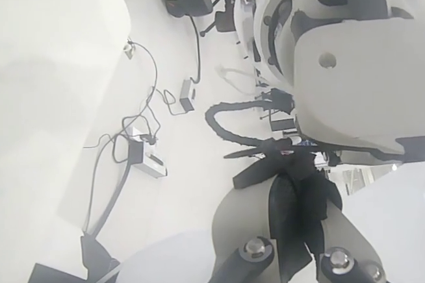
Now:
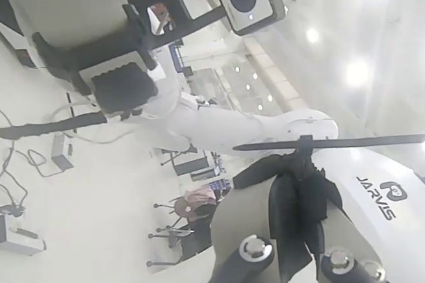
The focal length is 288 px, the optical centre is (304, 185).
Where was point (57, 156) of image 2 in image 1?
[183, 98]
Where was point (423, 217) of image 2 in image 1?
out of view
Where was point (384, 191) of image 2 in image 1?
out of view
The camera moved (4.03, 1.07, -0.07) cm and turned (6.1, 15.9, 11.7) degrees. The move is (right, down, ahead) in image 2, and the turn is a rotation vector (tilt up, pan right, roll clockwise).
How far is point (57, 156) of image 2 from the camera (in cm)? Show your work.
Same point in image 1: (183, 98)
Lens distortion: small
Without the rotation = (183, 98) rotated by (-6.1, -15.9, -11.7) degrees = (63, 157)
Disparity in x = 63 - 57 = 6 px, too small to triangulate
Estimated depth ≈ 201.1 cm
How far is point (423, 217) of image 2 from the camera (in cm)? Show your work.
Same point in image 1: out of view, so can't triangulate
Estimated depth ≈ 35.2 cm
